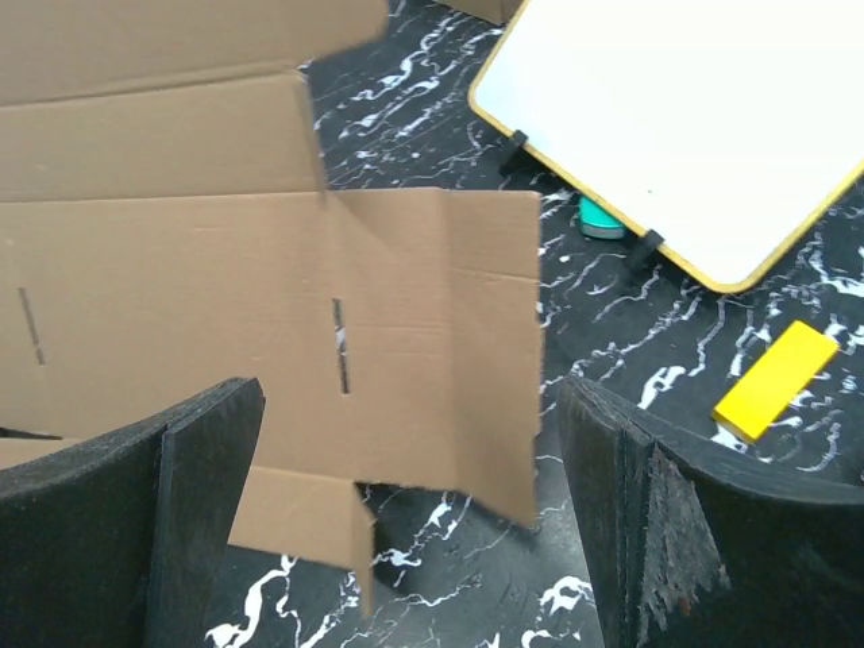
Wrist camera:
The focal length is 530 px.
Should the operator aim the camera further left or right to push the edge-on cardboard at (181, 253) out of the frame sooner?
(1) left (2) right
2

The arm sets a ruler down so it separates the slit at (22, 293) from the yellow block at (799, 354). Which side of the ruler is the yellow block at (799, 354) on in the image, left or right?
(1) right (2) left
1

With pixel x growing to the right, is the slit's x-coordinate larger or smaller than the gripper's in the camera image?
(1) smaller (2) larger
1

